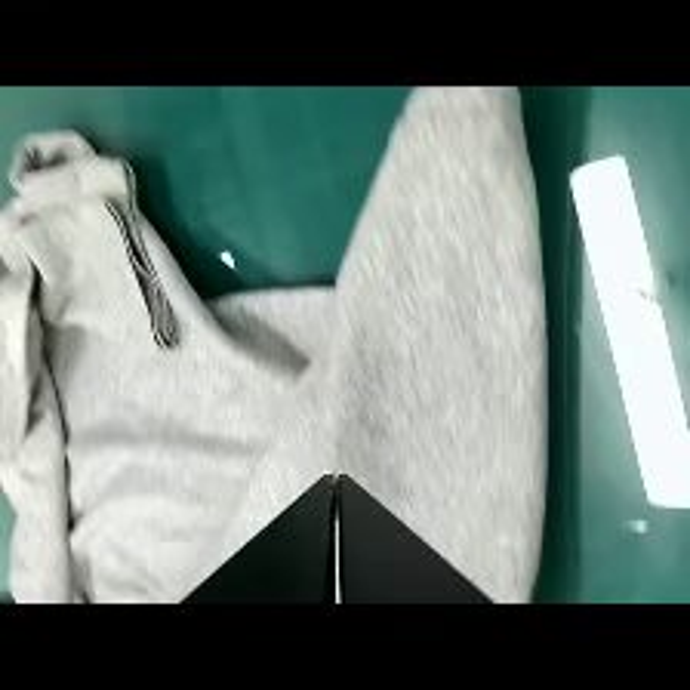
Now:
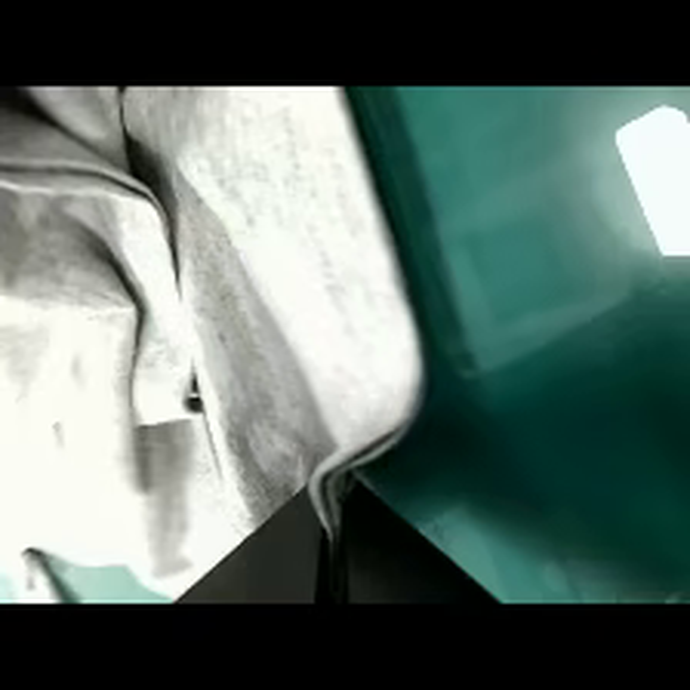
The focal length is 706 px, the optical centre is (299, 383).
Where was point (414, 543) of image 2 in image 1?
on the gripper
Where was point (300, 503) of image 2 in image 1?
on the gripper
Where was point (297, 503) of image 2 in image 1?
on the gripper
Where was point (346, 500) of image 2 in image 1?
on the gripper
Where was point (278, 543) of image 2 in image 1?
on the gripper
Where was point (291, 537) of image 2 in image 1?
on the gripper
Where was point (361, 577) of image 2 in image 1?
on the gripper
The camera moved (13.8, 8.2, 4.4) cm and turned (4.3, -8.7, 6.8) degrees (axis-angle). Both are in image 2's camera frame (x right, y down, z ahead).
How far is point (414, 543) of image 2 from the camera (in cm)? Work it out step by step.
Same point in image 1: it moves with the camera, so can't triangulate
Depth ≈ 12.4 cm
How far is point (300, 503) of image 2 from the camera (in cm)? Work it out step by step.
Same point in image 1: it moves with the camera, so can't triangulate
Depth ≈ 14.5 cm
